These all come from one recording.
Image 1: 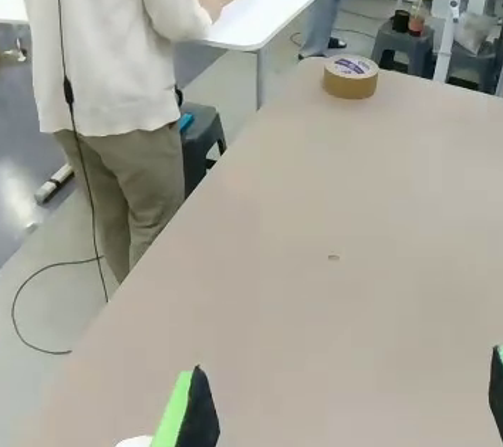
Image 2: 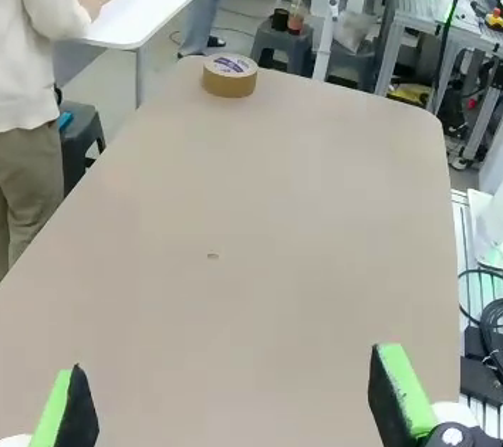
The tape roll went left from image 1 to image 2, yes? yes
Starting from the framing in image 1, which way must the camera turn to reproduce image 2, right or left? right
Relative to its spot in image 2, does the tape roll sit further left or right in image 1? right
